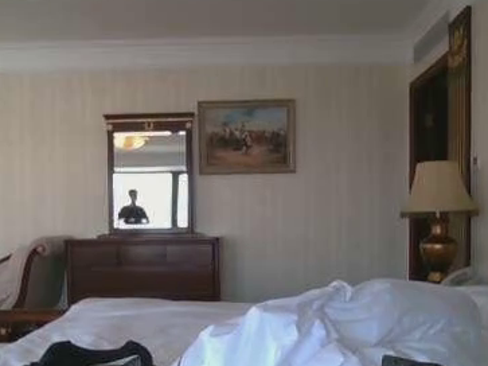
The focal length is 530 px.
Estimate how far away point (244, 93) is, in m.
4.35
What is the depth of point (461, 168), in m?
3.25
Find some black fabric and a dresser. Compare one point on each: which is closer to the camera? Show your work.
Black fabric: pixel (62, 365), depth: about 115.4 cm
Dresser: pixel (175, 268), depth: about 392.7 cm
Comparison: 115.4 < 392.7
Answer: black fabric
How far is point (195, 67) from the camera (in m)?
4.35
